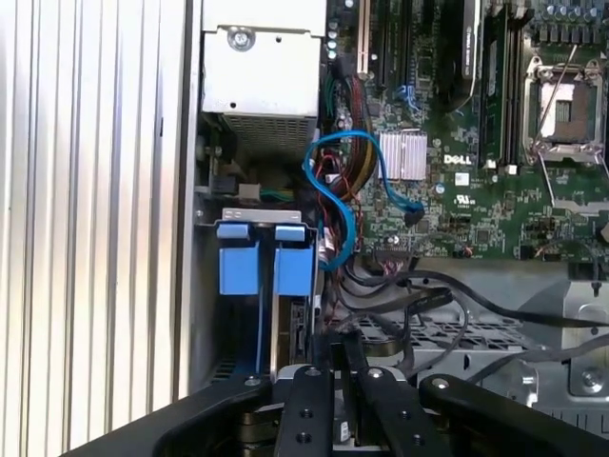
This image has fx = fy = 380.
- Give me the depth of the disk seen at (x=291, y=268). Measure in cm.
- around 21.2 cm
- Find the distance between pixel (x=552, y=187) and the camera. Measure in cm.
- around 36.0 cm
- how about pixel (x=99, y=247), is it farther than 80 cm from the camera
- no
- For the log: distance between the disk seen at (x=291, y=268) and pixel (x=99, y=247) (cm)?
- around 23.7 cm
